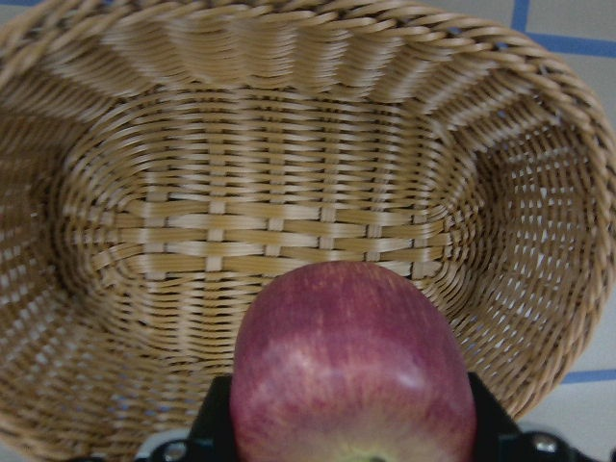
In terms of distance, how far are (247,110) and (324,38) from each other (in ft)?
0.208

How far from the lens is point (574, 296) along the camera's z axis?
0.869 feet

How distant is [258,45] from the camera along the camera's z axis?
21.3 centimetres

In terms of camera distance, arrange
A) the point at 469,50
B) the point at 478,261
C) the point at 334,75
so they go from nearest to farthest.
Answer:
the point at 469,50, the point at 334,75, the point at 478,261

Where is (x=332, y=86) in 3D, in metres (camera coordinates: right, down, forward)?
(0.013, -0.081, 0.250)

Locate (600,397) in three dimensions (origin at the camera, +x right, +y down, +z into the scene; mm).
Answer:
(243, 140, 373)

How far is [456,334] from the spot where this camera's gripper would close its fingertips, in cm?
17.6

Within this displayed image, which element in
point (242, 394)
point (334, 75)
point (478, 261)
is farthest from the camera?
point (478, 261)

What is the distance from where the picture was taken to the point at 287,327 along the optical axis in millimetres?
125

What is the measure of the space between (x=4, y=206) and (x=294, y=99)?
0.520 ft

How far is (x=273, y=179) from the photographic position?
0.260m

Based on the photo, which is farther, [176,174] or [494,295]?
[494,295]

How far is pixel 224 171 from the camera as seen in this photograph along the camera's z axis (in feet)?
0.835

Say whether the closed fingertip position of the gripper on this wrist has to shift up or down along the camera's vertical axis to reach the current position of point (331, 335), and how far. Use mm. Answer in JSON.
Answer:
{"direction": "up", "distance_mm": 30}

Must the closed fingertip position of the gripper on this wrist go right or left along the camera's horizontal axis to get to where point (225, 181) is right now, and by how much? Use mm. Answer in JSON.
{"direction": "left", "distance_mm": 60}

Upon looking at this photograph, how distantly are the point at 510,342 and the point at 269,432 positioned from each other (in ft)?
0.740

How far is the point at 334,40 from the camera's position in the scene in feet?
0.679

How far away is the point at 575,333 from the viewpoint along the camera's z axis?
0.859ft

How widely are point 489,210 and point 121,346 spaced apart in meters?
0.249

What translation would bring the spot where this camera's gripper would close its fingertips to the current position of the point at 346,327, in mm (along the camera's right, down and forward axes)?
(-2, -31, -39)

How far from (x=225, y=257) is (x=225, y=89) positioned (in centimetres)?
9.6

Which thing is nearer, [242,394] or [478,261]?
[242,394]

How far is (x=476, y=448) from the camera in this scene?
0.104m

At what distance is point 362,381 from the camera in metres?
0.112

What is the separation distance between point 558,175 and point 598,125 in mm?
37

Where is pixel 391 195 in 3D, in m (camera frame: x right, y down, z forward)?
(0.050, -0.022, 0.277)

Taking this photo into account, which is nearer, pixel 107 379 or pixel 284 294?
pixel 284 294
